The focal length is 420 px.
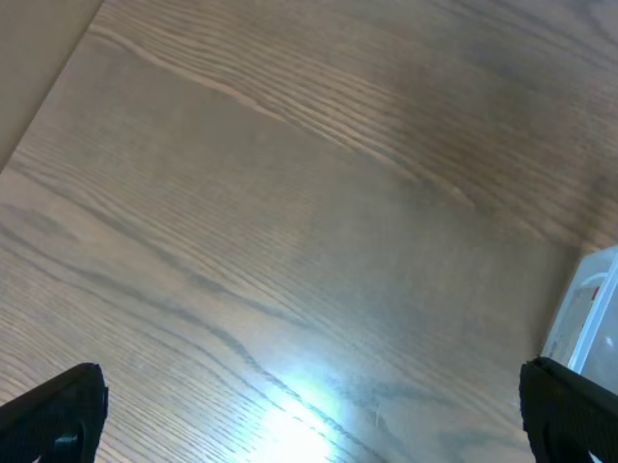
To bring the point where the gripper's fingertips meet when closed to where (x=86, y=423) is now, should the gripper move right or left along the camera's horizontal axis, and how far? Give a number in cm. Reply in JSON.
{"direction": "left", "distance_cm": 4.9}

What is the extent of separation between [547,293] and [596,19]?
0.299 metres

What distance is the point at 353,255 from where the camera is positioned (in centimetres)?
43.1

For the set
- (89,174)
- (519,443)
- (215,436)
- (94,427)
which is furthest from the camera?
(89,174)

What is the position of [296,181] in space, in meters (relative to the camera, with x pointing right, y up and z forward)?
(-0.013, 0.053, 0.454)

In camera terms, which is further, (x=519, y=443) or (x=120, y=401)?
(x=120, y=401)

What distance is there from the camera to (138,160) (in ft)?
1.606

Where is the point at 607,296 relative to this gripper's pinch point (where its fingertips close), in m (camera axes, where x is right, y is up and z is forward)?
(0.214, -0.014, 0.197)

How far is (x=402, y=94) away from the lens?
1.480ft

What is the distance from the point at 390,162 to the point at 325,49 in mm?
155

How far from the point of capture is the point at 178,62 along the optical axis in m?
0.503

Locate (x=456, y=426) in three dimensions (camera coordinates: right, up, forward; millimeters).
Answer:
(140, -185, 388)

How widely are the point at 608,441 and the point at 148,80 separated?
54.5 centimetres

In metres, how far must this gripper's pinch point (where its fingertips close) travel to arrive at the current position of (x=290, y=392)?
0.349

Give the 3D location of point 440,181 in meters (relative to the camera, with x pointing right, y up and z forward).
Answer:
(0.137, 0.051, 0.428)

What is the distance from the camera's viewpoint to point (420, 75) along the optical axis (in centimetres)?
45.2

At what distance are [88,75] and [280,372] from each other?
424mm

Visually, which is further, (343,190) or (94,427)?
(343,190)

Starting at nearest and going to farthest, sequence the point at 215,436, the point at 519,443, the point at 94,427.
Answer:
the point at 94,427, the point at 519,443, the point at 215,436

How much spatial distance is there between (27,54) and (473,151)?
0.519 meters

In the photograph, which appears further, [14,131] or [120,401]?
[14,131]

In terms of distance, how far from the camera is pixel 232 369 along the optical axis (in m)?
0.432

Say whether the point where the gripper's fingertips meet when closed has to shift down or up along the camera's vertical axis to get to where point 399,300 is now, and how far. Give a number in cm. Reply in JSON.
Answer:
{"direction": "down", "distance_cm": 3.5}

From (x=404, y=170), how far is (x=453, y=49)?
14.8cm

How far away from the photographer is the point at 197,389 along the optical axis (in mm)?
436

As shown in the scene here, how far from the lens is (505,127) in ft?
1.399

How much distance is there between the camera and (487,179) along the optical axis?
1.381ft
